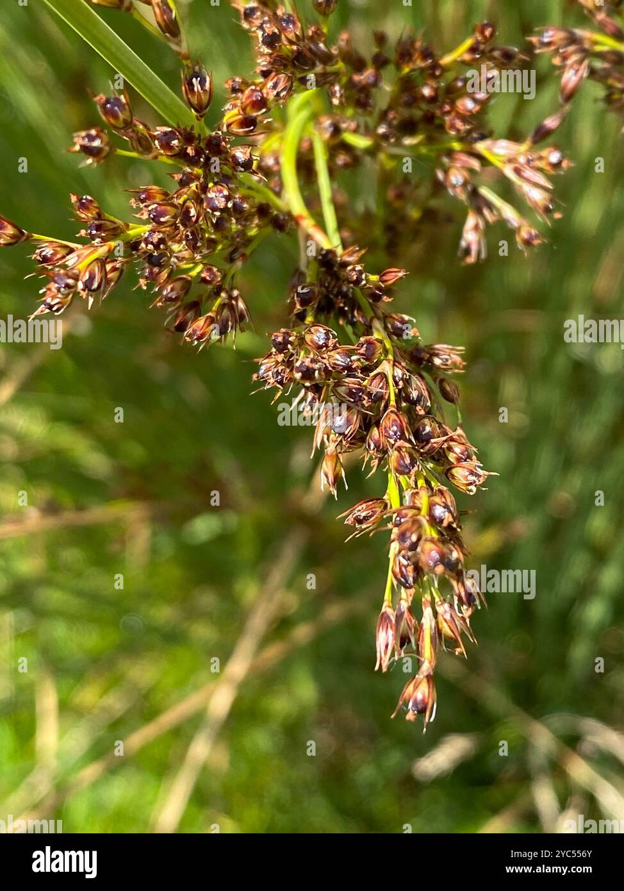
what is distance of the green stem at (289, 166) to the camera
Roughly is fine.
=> 7 cm.
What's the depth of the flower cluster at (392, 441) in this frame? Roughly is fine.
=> 6 cm.
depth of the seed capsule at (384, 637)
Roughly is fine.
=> 6 cm.
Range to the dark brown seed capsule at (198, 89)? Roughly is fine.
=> 6 cm.
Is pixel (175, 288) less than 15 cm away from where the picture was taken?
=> Yep.
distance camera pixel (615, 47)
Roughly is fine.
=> 7 cm.
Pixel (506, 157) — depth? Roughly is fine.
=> 7 cm.
